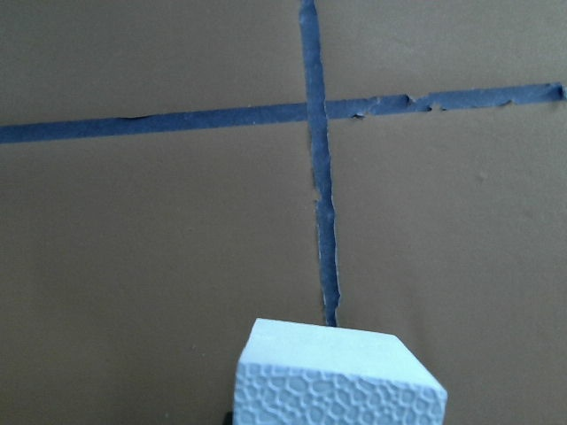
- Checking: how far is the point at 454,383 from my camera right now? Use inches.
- ~7.8in
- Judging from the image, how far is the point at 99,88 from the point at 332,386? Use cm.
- ~19.4cm
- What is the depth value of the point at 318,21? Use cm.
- ~21.8cm
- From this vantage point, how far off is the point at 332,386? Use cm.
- ~11.0cm
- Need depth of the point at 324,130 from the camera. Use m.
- ~0.213m
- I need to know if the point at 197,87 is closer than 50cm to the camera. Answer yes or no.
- Yes
